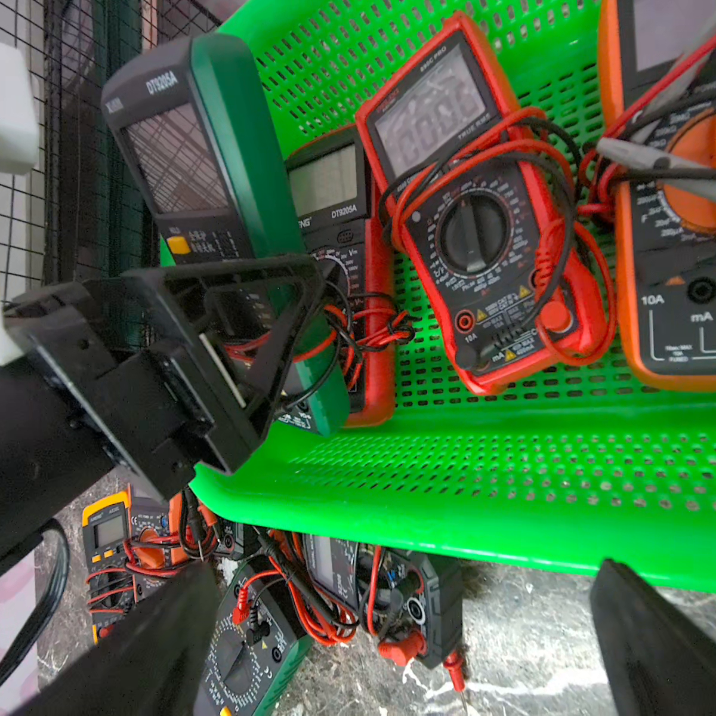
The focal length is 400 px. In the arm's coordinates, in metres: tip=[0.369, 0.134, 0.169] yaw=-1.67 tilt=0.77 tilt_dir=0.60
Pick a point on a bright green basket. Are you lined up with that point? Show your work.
Bright green basket: pixel (577, 514)
Where the gripper would land if it went straight down: (489, 524)
Gap right in the picture ~ 0.030 m
Gap up in the picture ~ 0.006 m
Picture right, in the arm's axes = (cos(yaw), sin(yaw)) = (cos(-1.67), sin(-1.67)) = (-0.099, -0.995)
Picture up, in the arm's axes = (-sin(yaw), cos(yaw)) = (0.995, -0.099)
Move = gap right * picture right + gap up * picture up = 0.030 * (-0.099, -0.995) + 0.006 * (0.995, -0.099) = (0.003, -0.030) m
New position = tip + move = (0.369, 0.134) + (0.003, -0.030) = (0.372, 0.104) m
Distance to move = sqrt(0.003**2 + (-0.030)**2) = 0.030 m
Lined up (within 0.02 m)? 0.030 >= 0.02, so no
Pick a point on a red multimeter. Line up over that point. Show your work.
Red multimeter: pixel (478, 204)
Where the gripper would land if it went straight down: (489, 524)
Gap right in the picture ~ -0.016 m
Gap up in the picture ~ 0.130 m
Picture right, in the arm's axes = (cos(yaw), sin(yaw)) = (cos(-1.67), sin(-1.67)) = (-0.099, -0.995)
Picture up, in the arm's axes = (-sin(yaw), cos(yaw)) = (0.995, -0.099)
Move = gap right * picture right + gap up * picture up = -0.016 * (-0.099, -0.995) + 0.130 * (0.995, -0.099) = (0.131, 0.003) m
New position = tip + move = (0.369, 0.134) + (0.131, 0.003) = (0.500, 0.137) m
Distance to move = sqrt(0.131**2 + 0.003**2) = 0.131 m
Lined up before the move (within 0.02 m)? 0.131 >= 0.02, so no
